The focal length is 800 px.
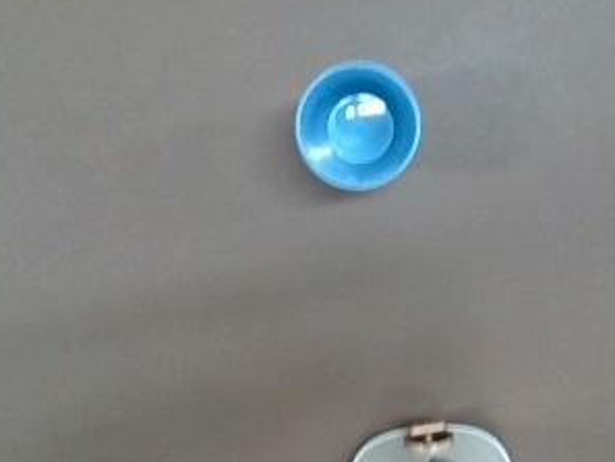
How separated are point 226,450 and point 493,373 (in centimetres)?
23.1

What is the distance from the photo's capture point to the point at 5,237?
26.29 inches

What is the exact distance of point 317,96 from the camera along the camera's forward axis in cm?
55.0

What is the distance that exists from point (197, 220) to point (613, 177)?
1.092ft

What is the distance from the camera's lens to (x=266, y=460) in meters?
0.671

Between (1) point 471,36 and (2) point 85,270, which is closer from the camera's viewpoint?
(1) point 471,36

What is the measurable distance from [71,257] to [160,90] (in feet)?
0.505

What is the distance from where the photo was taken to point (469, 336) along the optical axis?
25.29 inches

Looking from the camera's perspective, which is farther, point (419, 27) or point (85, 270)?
point (85, 270)

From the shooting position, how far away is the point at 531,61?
612 millimetres

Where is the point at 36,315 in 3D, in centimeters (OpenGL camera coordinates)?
(-22.0, -7.0, -67.4)

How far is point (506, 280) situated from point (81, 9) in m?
0.395

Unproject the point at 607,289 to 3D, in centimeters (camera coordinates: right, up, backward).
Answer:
(24.2, -4.7, -62.7)

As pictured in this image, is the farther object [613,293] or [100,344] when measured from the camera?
[100,344]

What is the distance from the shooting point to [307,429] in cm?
66.5

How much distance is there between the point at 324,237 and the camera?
644 mm

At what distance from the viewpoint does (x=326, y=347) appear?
65.5 cm

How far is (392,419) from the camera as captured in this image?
657 millimetres

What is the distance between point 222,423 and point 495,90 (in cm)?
35.0

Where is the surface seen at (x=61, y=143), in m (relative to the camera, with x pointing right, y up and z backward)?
(-0.194, 0.069, -0.654)

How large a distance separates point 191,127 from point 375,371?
0.246m
